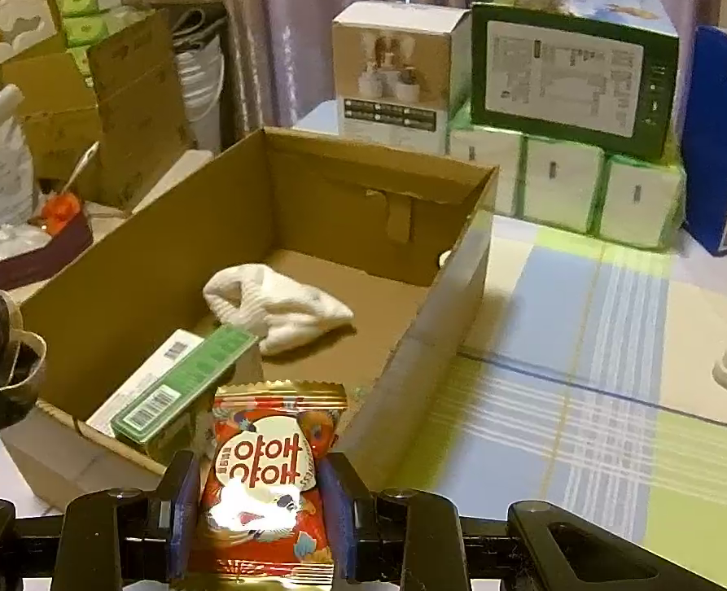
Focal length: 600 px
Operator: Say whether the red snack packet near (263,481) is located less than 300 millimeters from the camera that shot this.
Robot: yes
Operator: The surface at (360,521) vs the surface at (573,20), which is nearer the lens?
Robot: the surface at (360,521)
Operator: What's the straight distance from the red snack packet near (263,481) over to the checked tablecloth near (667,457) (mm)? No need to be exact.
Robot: about 370 millimeters
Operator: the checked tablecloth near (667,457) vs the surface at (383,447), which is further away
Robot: the checked tablecloth near (667,457)
